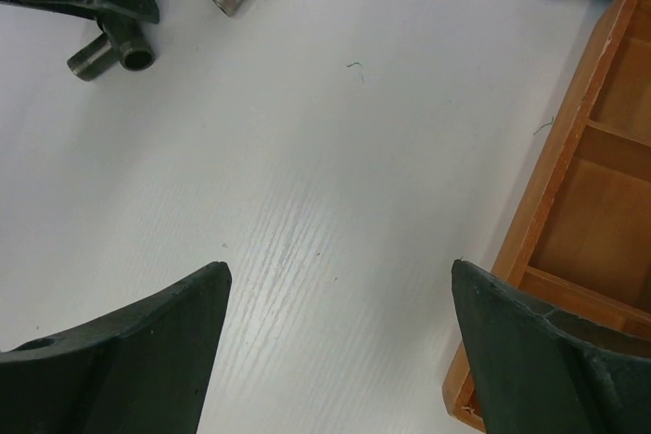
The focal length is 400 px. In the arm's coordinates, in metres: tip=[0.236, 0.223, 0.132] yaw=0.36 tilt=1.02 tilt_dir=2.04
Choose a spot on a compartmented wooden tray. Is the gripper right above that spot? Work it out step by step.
Compartmented wooden tray: at (619, 249)
Spot straight below the gripper: (372, 270)
Offset right in the image: about 0.152 m
Offset up in the image: about 0.011 m
Image right, in the arm's axes = (cos(yaw), sin(yaw)) = (cos(0.36), sin(0.36)) = (0.936, 0.352)
Image up, in the arm's axes = (-sin(yaw), cos(yaw)) = (-0.352, 0.936)
Move = offset right * image right + offset up * image up = 0.152 * (0.936, 0.352) + 0.011 * (-0.352, 0.936) = (0.138, 0.064) m
Target = tip + move = (0.236, 0.223) + (0.138, 0.064) = (0.374, 0.287) m
Length of the move = sqrt(0.138^2 + 0.064^2) = 0.152 m
Lined up (within 0.02 m)? 0.152 >= 0.02, so no
